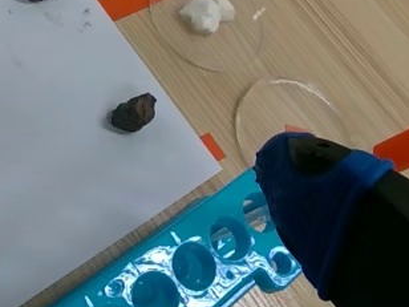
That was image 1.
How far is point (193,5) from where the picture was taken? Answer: Roughly 364 mm
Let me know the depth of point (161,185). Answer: Roughly 312 mm
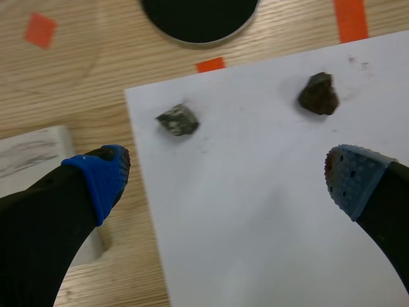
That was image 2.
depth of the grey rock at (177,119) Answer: Roughly 159 mm
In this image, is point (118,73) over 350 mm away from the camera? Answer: No
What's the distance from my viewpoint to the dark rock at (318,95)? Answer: Roughly 161 mm
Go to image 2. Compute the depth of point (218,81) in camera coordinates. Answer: Roughly 179 mm
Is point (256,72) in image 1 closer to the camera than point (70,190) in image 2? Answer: No
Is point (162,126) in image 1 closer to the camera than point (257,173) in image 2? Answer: No
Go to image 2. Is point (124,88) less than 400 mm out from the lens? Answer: Yes
